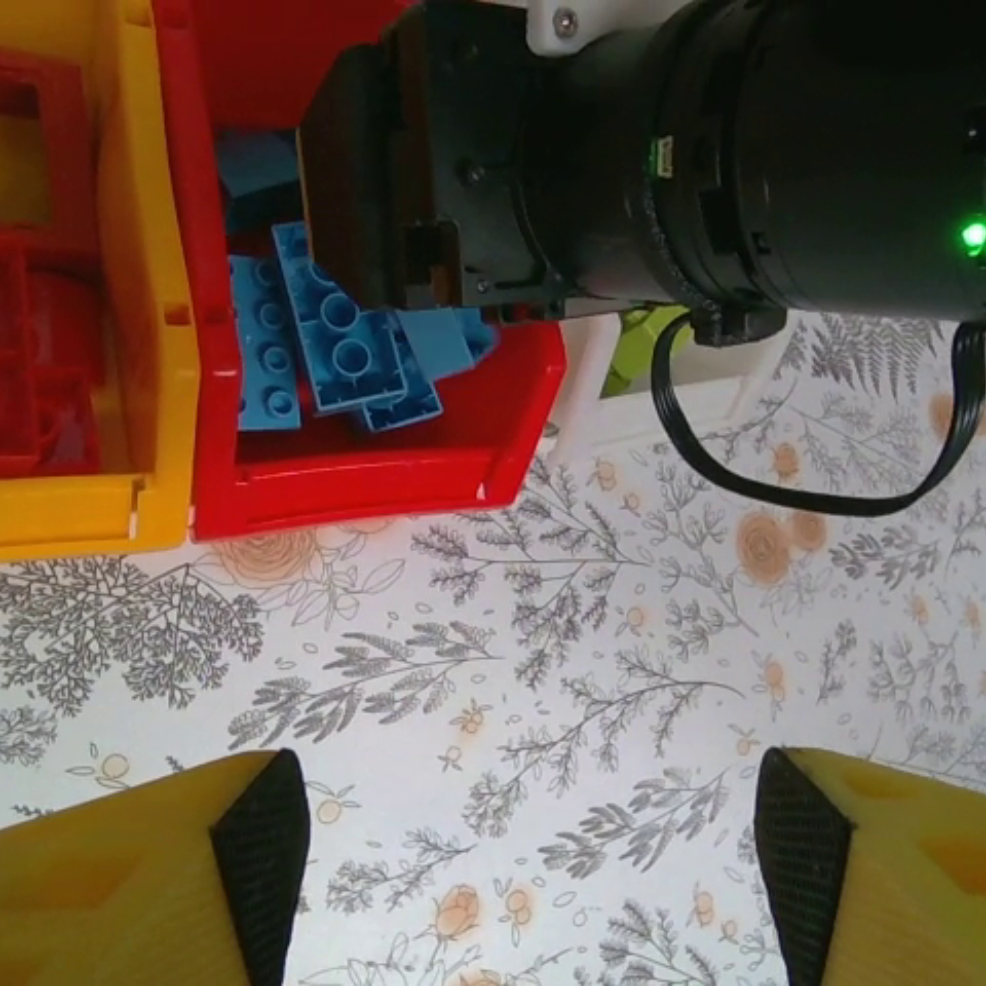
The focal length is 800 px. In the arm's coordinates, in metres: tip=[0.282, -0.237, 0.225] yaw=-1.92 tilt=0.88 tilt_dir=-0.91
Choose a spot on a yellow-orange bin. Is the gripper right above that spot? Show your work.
Yellow-orange bin: at (140, 309)
Going straight down, the gripper lands at: (192, 739)
Error right in the image: about -0.036 m
Error up in the image: about 0.118 m
Image right, in the arm's axes = (cos(yaw), sin(yaw)) = (cos(-1.92), sin(-1.92)) = (-0.342, -0.940)
Image up, in the arm's axes = (-sin(yaw), cos(yaw)) = (0.940, -0.342)
Move = error right * image right + error up * image up = -0.036 * (-0.342, -0.940) + 0.118 * (0.940, -0.342) = (0.123, -0.007) m
Target = tip + move = (0.282, -0.237) + (0.123, -0.007) = (0.405, -0.244) m
Distance to move = sqrt(0.123^2 + (-0.007)^2) = 0.123 m
Lined up (within 0.02 m)? 0.123 >= 0.02, so no
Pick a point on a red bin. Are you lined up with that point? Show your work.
Red bin: at (364, 463)
Going straight down, the gripper lands at: (192, 739)
Error right in the image: about 0.039 m
Error up in the image: about 0.090 m
Image right, in the arm's axes = (cos(yaw), sin(yaw)) = (cos(-1.92), sin(-1.92)) = (-0.342, -0.940)
Image up, in the arm's axes = (-sin(yaw), cos(yaw)) = (0.940, -0.342)
Move = error right * image right + error up * image up = 0.039 * (-0.342, -0.940) + 0.090 * (0.940, -0.342) = (0.071, -0.067) m
Target = tip + move = (0.282, -0.237) + (0.071, -0.067) = (0.353, -0.304) m
Distance to move = sqrt(0.071^2 + (-0.067)^2) = 0.098 m
Lined up (within 0.02 m)? 0.098 >= 0.02, so no
